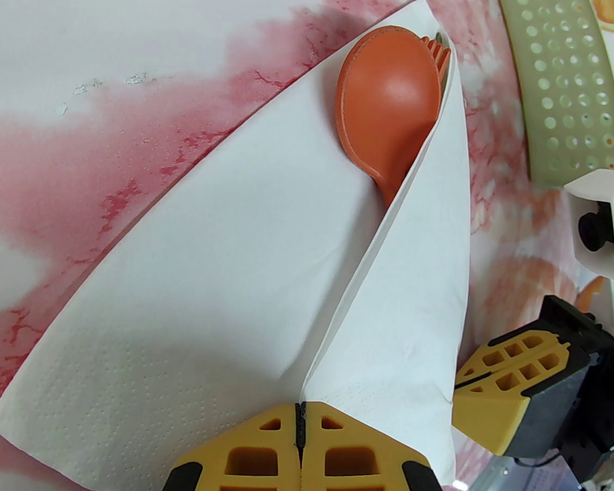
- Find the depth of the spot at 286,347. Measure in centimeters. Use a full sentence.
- The estimated depth of the spot at 286,347 from the camera is 9 centimetres.
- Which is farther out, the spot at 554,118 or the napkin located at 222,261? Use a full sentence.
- Depth comparison of the spot at 554,118 and the napkin located at 222,261: the farther is the spot at 554,118.
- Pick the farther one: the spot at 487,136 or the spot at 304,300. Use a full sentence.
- Of the pair the spot at 487,136 and the spot at 304,300, the one farther out is the spot at 487,136.
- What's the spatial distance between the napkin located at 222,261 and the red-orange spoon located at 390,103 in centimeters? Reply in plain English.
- Straight-line distance, the napkin located at 222,261 to the red-orange spoon located at 390,103: 6 centimetres.
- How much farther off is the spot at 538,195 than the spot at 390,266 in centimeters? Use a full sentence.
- The extra depth of the spot at 538,195 over the spot at 390,266 is 15 centimetres.
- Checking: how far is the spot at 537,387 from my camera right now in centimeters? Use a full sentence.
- The photo places the spot at 537,387 at a depth of 12 centimetres.
